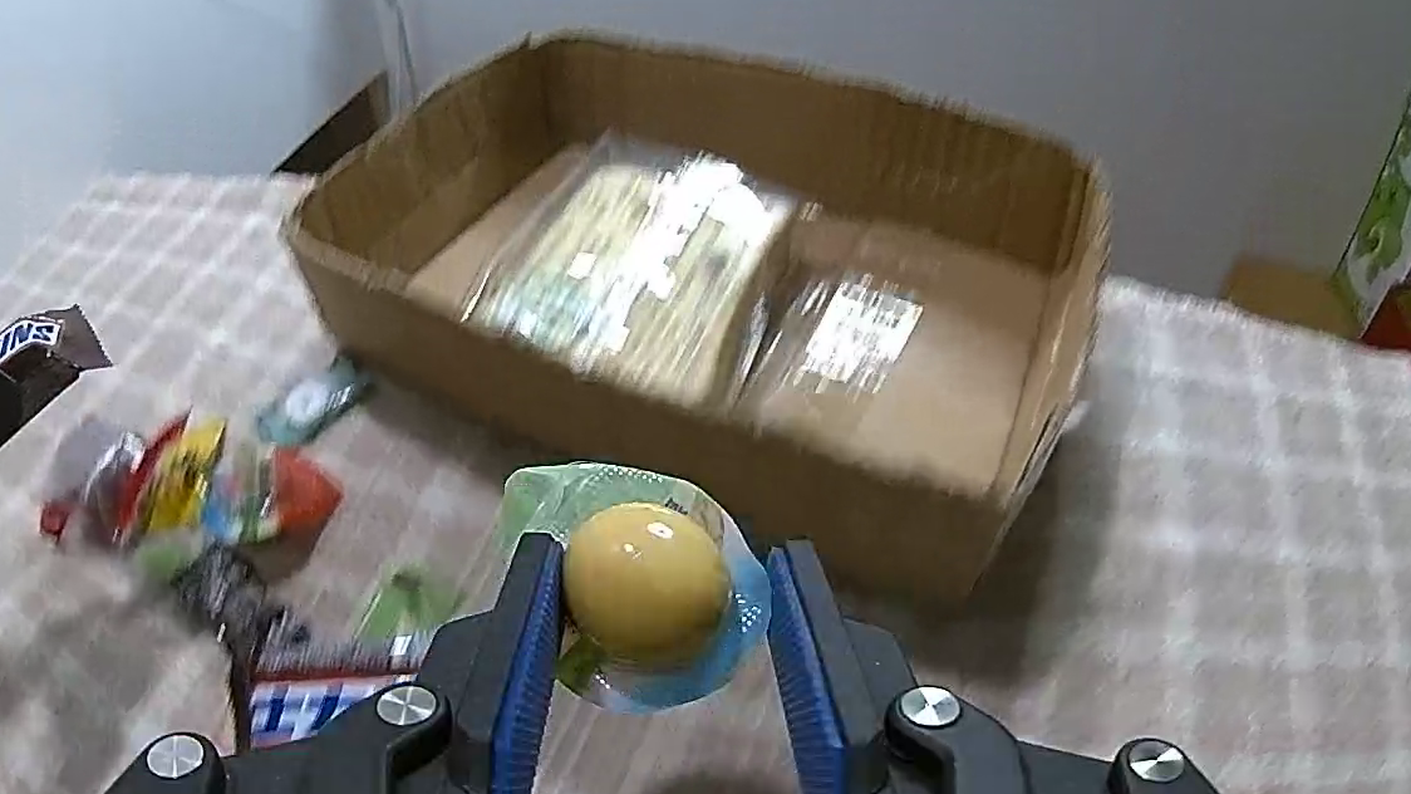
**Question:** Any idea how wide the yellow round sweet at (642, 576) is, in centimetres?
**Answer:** 2.5 cm.

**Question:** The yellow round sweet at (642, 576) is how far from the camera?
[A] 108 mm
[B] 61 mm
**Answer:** [A] 108 mm

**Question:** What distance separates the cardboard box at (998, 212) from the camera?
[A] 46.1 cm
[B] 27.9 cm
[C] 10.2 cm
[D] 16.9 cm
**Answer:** [B] 27.9 cm

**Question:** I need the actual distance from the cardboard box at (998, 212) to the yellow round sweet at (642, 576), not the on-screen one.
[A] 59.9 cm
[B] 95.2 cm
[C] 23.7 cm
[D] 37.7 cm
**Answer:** [C] 23.7 cm

